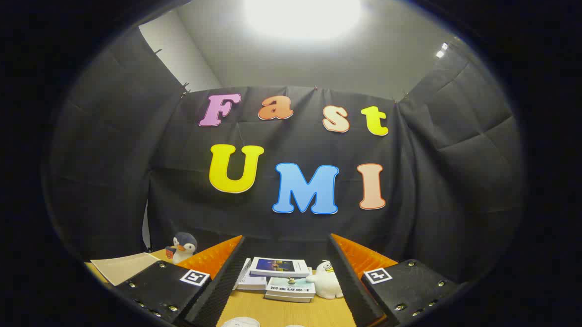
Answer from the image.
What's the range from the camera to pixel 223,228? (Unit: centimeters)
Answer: 79.4 cm
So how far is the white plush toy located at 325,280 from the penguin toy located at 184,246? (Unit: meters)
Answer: 0.540 m
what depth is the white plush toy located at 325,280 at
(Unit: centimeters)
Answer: 40.4 cm
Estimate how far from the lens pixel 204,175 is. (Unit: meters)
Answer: 0.892 m
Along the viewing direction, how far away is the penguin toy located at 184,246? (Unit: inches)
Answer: 17.2 in
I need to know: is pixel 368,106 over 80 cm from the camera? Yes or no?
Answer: yes
